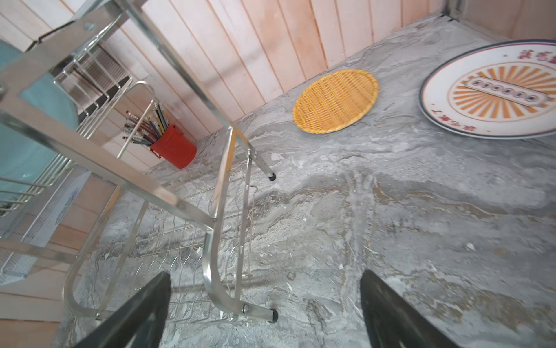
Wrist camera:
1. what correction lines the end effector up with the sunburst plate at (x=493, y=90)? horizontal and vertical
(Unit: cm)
About 34.3 centimetres to the right and 5.7 centimetres up.
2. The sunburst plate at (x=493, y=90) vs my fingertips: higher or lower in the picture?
The sunburst plate at (x=493, y=90) is higher in the picture.
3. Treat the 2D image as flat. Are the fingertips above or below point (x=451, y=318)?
In the 2D image, the fingertips are above point (x=451, y=318).
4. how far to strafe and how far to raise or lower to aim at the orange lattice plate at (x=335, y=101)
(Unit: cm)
Slide 16.5 centimetres to the right and 2.2 centimetres up.
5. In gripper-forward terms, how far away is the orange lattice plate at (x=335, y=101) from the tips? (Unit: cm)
Around 39.4 centimetres forward.
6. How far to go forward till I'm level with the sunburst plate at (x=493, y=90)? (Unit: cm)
About 24.2 centimetres.
